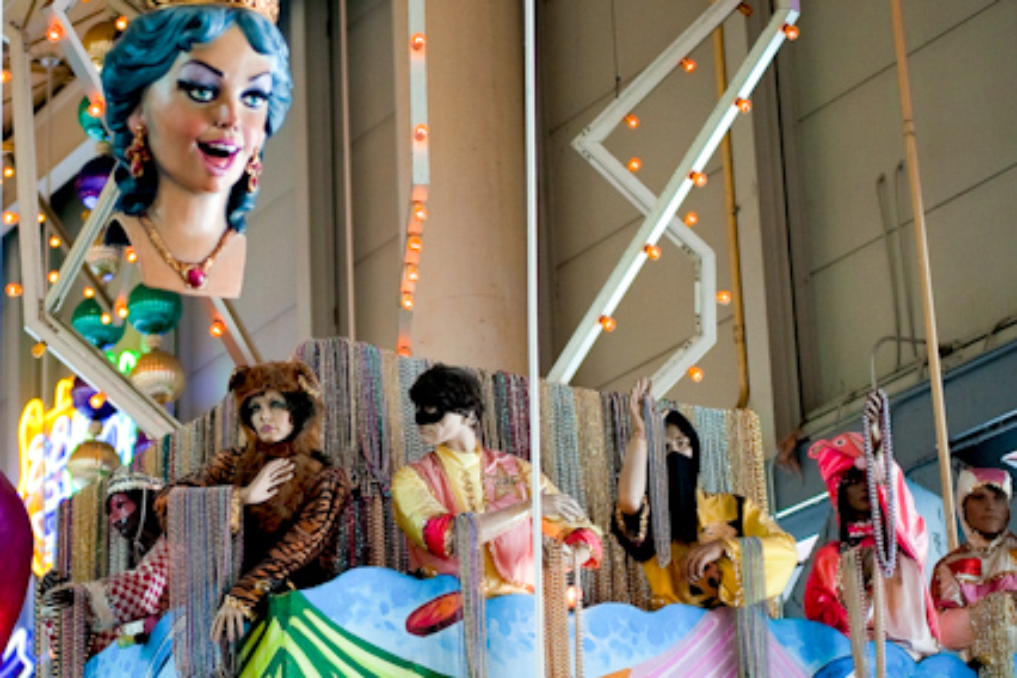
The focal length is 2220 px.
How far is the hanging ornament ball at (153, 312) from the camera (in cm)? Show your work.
Edges: (127, 308), (182, 308)
Real span ≈ 23.0 cm
Span in pixels = 182 − 127 = 55 px
Distance from the camera = focal length × real span / span in pixels = 2220 × 23.0 / 55 = 928.4 cm
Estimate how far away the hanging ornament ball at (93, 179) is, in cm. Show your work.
Edges: (111, 155), (84, 207)
Real span ≈ 23.8 cm
Span in pixels = √((111 − 84)² + (207 − 155)²) = 59 px
Distance from the camera = focal length × real span / span in pixels = 2220 × 23.8 / 59 = 895.5 cm
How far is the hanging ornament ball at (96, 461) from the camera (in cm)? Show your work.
Edges: (68, 471), (115, 450)
Real span ≈ 22.1 cm
Span in pixels = √((115 − 68)² + (471 − 450)²) = 51 px
Distance from the camera = focal length × real span / span in pixels = 2220 × 22.1 / 51 = 962.0 cm
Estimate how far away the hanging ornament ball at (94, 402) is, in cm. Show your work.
Edges: (71, 389), (113, 415)
Real span ≈ 22.0 cm
Span in pixels = √((113 − 71)² + (415 − 389)²) = 49 px
Distance from the camera = focal length × real span / span in pixels = 2220 × 22.0 / 49 = 996.7 cm
